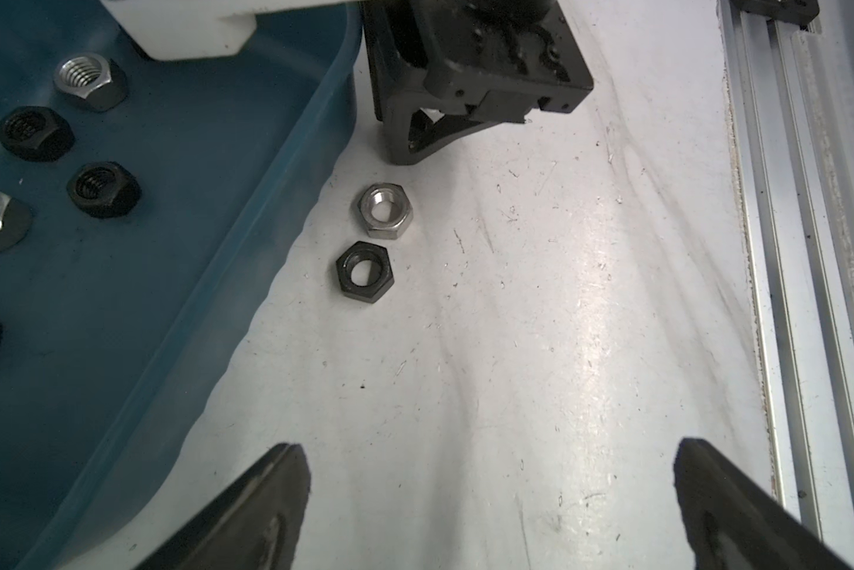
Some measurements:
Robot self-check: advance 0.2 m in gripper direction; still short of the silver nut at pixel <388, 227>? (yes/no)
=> No
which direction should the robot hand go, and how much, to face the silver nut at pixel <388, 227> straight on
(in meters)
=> left: 0.041, up: 0.004
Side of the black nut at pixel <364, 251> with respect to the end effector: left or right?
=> left
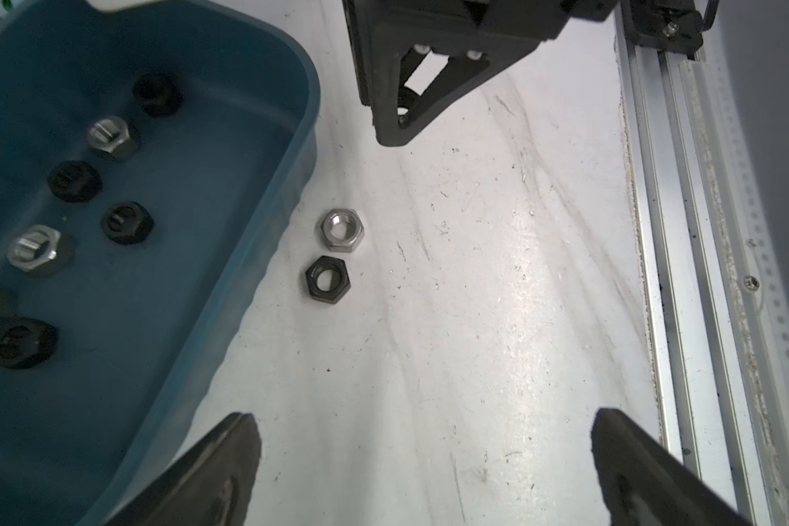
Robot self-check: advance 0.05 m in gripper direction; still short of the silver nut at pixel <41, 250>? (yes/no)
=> Yes
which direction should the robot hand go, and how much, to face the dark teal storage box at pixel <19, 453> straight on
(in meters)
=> left: 0.182, down: 0.078
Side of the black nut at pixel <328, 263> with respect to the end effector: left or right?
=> left
